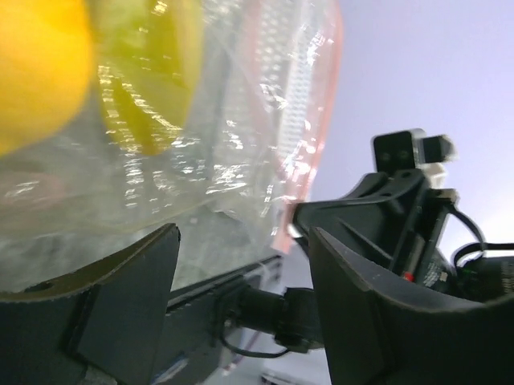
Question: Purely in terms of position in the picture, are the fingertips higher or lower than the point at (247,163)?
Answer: lower

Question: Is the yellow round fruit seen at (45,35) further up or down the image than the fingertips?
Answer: up

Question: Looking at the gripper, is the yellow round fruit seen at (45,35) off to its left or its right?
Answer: left

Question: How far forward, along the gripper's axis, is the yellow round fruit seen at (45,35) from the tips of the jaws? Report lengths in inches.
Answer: approximately 3.3 inches

